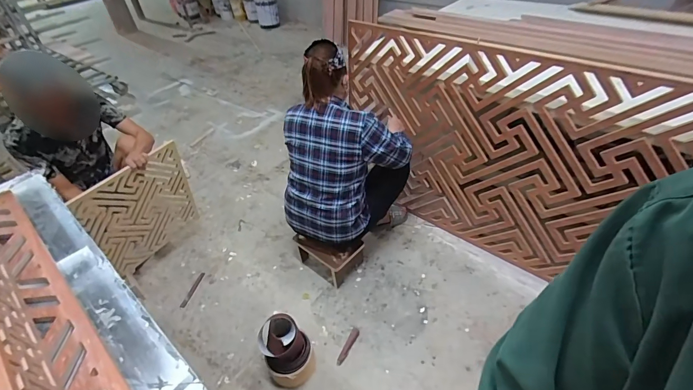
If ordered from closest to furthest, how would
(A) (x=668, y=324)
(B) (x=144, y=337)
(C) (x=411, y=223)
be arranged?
1. (A) (x=668, y=324)
2. (B) (x=144, y=337)
3. (C) (x=411, y=223)

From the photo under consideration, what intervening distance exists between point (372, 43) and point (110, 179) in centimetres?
126.6

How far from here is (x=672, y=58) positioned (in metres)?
1.417

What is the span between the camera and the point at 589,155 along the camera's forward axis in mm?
1213

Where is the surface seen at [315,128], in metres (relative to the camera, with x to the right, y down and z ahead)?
(-0.115, -0.249, 1.343)

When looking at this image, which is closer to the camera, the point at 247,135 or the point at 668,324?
the point at 668,324

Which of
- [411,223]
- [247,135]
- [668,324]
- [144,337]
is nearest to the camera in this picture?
[668,324]

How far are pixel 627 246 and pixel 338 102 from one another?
121.0cm

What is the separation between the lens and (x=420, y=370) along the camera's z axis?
52.66 inches

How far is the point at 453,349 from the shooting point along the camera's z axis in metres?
1.379

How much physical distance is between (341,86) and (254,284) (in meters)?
0.965

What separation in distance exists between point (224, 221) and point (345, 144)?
102.9 cm

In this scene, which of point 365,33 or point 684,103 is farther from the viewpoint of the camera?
point 365,33

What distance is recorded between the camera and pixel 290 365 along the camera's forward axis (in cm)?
128.3

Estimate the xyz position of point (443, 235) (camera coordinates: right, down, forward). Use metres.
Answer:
(0.487, 0.205, 1.800)

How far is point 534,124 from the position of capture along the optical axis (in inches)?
51.51

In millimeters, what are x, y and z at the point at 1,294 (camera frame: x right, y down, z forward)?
(-640, 183, 667)

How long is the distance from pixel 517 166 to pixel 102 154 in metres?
1.861

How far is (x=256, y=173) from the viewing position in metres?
2.303

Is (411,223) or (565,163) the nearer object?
(565,163)

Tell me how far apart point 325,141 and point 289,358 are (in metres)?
0.803

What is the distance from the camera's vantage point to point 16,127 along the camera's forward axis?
142.7 centimetres

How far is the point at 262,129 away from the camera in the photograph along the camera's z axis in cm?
268.7
